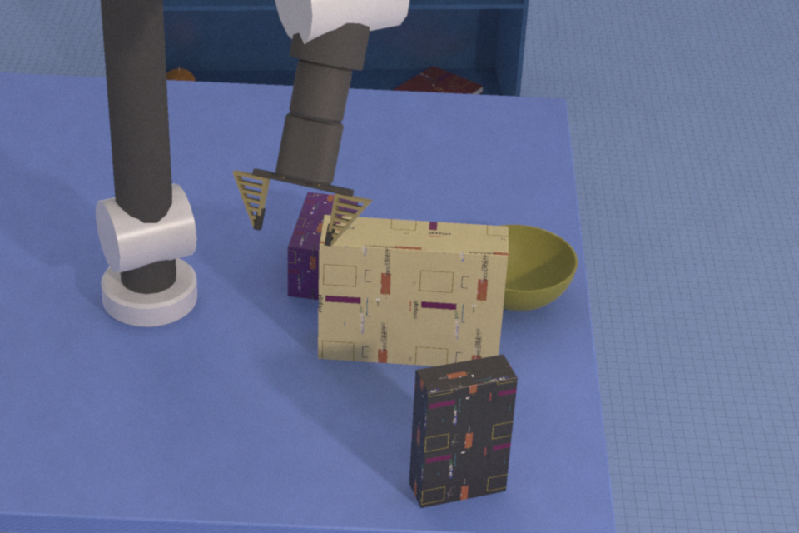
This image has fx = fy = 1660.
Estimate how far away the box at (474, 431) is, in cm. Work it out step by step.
Real span: about 10.7 cm
Edge pixels: (412, 428), (511, 433)
Apparent span = sqrt((511 - 412)^2 + (433 - 428)^2) = 99 px
Distance from the camera = focal length * real span / apparent span = 1660 * 10.7 / 99 = 179.4 cm
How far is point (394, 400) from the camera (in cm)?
193.0
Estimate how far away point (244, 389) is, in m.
1.935
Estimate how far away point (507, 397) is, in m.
1.730
